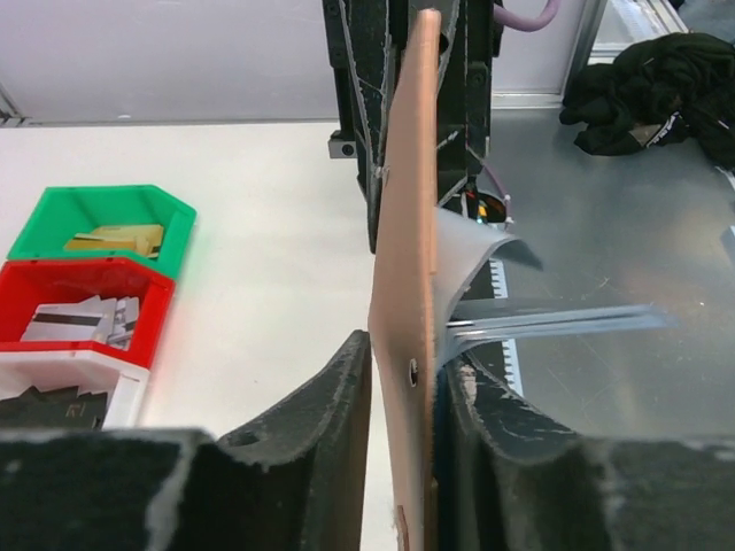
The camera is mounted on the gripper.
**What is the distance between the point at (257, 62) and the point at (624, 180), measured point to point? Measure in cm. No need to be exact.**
63cm

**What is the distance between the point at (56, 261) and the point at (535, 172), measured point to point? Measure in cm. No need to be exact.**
65cm

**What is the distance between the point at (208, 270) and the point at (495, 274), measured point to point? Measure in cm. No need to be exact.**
38cm

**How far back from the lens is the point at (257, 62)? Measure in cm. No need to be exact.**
86cm

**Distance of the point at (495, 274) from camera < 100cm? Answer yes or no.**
yes

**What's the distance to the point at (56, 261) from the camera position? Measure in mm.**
602mm

